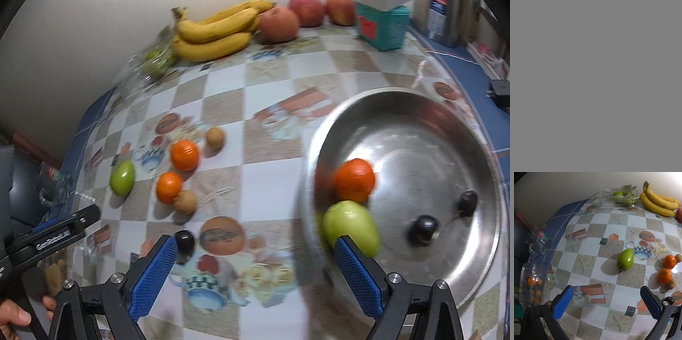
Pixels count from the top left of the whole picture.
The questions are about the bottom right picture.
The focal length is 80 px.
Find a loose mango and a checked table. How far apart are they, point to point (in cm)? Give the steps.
Loose mango: at (625, 259), depth ~ 16.6 cm
Checked table: at (599, 243), depth ~ 23.3 cm
Offset in the image plane ~ 7.9 cm
Depth offset = 23.3 - 16.6 = 6.7 cm
Distance = sqrt(offset in the image plane**2 + depth offset**2) = sqrt(7.9**2 + 6.7**2) = 10.4 cm
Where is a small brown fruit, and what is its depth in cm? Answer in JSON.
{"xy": [671, 284], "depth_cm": 13.5}
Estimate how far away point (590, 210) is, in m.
0.314
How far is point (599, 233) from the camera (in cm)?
24.7
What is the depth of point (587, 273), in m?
0.208
